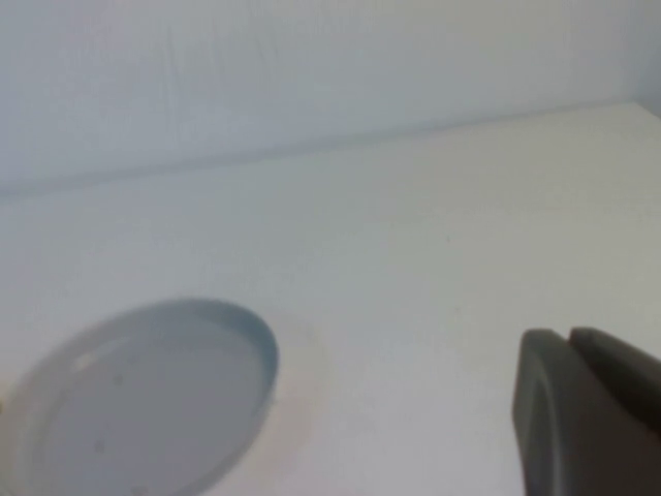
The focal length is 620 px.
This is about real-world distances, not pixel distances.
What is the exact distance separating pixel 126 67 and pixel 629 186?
45.4 centimetres

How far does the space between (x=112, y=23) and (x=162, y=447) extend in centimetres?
40.2

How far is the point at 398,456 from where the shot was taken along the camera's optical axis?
31.4 centimetres

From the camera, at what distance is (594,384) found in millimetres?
93

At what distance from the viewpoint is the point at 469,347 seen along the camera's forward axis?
37.3cm

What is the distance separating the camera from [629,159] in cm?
55.4

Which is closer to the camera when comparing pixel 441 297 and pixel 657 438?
pixel 657 438

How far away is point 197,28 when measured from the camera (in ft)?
1.903

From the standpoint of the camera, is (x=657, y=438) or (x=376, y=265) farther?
(x=376, y=265)

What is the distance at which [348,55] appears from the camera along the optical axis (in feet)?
2.002

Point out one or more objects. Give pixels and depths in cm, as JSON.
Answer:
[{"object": "grey-blue plate", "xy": [145, 398], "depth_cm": 36.5}]

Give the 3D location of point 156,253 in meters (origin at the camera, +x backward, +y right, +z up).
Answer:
(-0.510, -0.140, 0.006)

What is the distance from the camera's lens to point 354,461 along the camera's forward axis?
314mm

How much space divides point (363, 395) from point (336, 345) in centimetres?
4.6

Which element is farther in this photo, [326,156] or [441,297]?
[326,156]

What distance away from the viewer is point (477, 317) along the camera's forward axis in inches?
15.57

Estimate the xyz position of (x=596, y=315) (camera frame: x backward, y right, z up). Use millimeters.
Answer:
(-384, 163, -33)

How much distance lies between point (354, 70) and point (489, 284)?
29.5 cm
